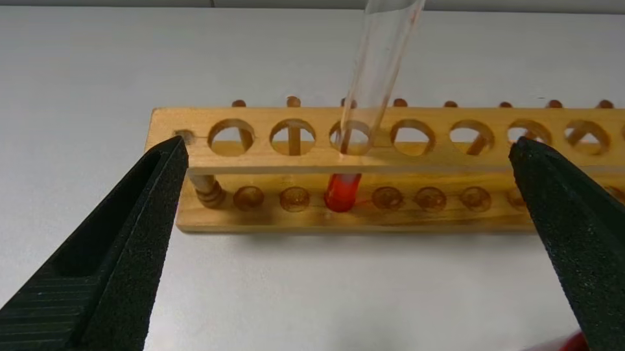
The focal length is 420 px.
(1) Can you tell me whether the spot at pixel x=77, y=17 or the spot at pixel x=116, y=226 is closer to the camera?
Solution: the spot at pixel x=116, y=226
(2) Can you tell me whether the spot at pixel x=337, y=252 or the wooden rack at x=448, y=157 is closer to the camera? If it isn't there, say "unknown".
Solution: the wooden rack at x=448, y=157
